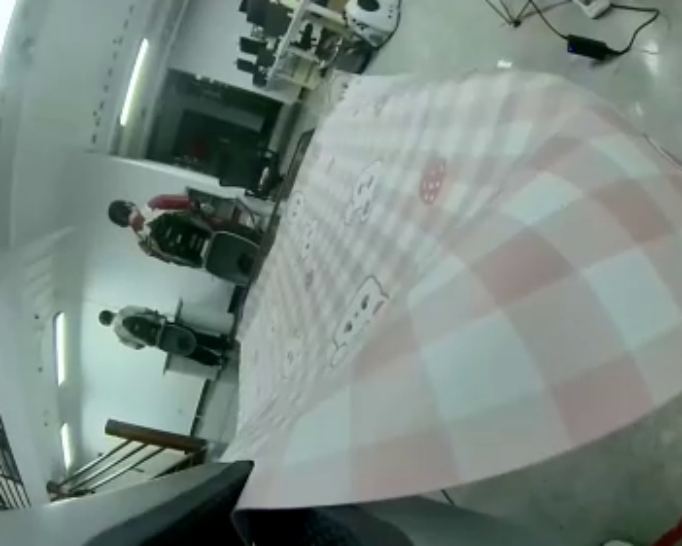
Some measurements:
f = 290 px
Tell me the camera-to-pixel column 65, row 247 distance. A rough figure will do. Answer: Its depth is about 2.7 meters.
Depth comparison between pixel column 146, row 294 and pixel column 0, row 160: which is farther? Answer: I'd go with pixel column 146, row 294.
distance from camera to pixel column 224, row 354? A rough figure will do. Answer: That's 3.3 meters.
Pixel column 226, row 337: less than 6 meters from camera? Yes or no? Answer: Yes.
